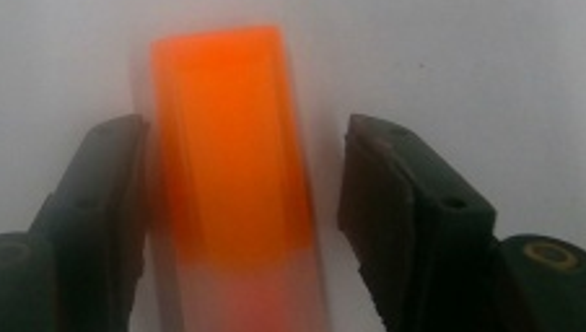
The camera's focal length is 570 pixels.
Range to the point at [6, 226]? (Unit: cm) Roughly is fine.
In camera coordinates, the point at [6, 226] has a depth of 10 cm.
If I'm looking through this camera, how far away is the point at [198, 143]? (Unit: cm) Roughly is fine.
Along the camera's viewing axis, the point at [198, 143] is 9 cm out.
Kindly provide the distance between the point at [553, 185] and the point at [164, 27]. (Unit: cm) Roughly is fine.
The real-world distance between the point at [553, 185] and the point at [164, 27] is approximately 8 cm.
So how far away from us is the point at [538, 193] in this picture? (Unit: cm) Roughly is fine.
The camera sees the point at [538, 193] at a depth of 12 cm.
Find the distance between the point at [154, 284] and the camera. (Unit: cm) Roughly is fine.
Seen from the camera, the point at [154, 284] lies at a depth of 11 cm.
